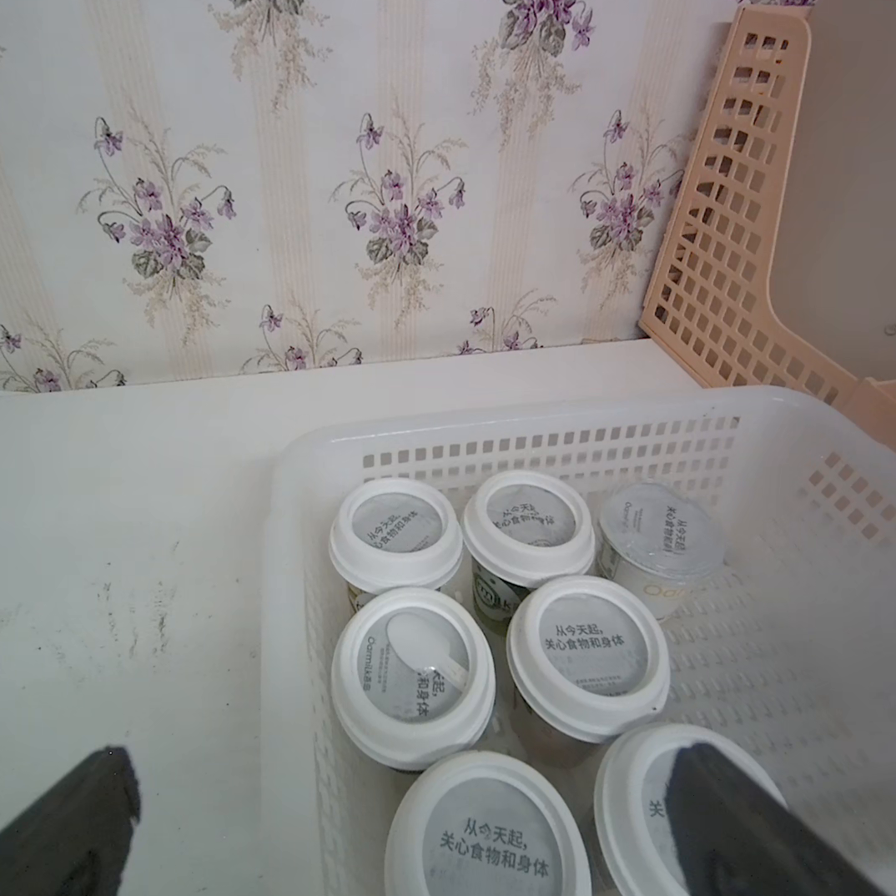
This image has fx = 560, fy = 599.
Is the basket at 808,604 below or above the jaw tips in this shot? above
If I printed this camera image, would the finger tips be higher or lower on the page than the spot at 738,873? higher
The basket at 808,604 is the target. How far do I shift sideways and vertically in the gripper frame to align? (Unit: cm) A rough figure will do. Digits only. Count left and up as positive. [-25, -15]
